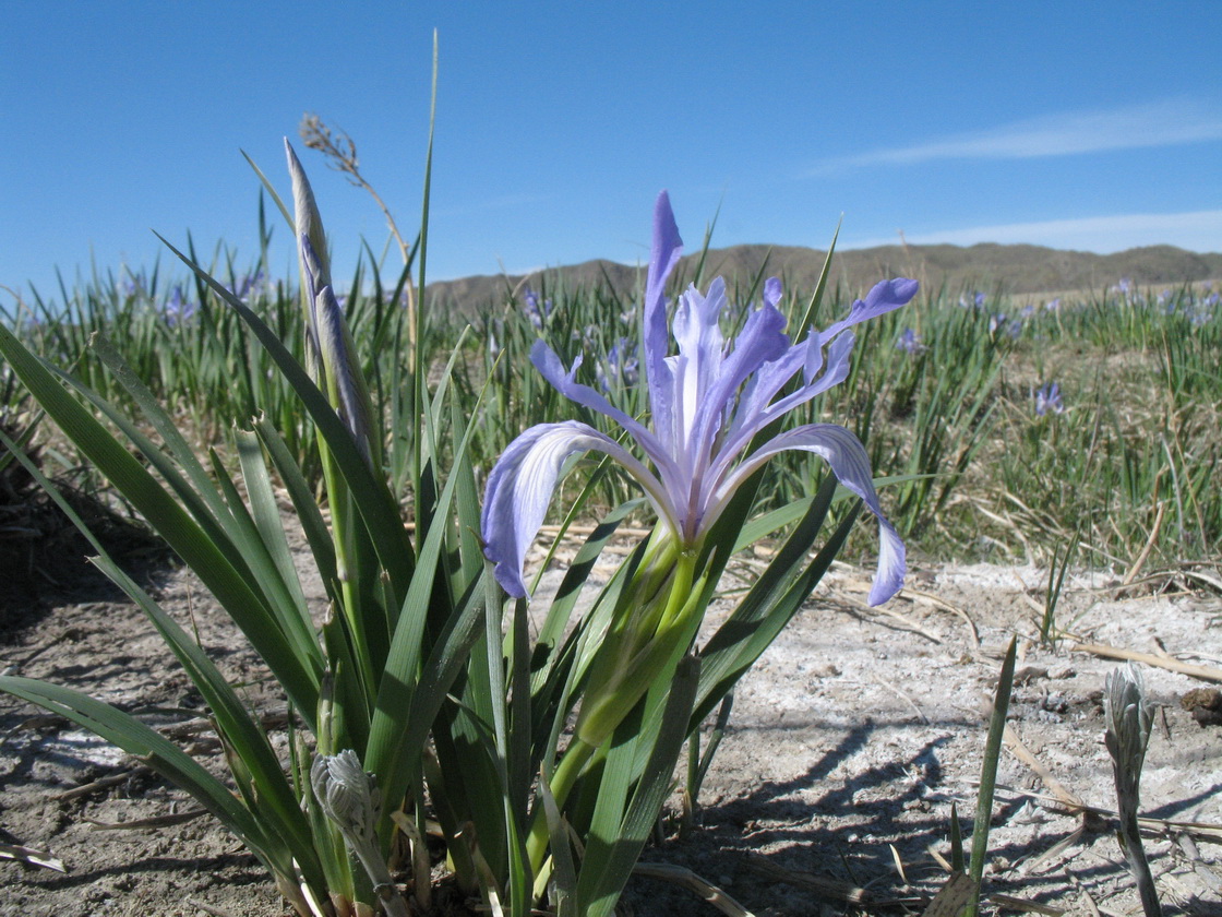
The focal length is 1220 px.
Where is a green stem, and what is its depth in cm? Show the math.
Position in the image: (560, 796)
Opposite edges: (530, 871), (582, 741)
Apparent span = √((582 - 530)² + (871 - 741)²) = 140 px
Physical span ≈ 2.2 cm
Depth = focal length · physical span / apparent span = 1220 · 2.2 / 140 = 19.2 cm
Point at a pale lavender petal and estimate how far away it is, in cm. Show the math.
Position in the image: (537, 489)
Opposite edges: (482, 536), (612, 440)
Apparent span = √((612 - 482)² + (536 - 440)²) = 162 px
Physical span ≈ 2.2 cm
Depth = focal length · physical span / apparent span = 1220 · 2.2 / 162 = 16.6 cm
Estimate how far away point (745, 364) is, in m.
0.178
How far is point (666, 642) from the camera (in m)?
0.174
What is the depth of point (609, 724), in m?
0.182
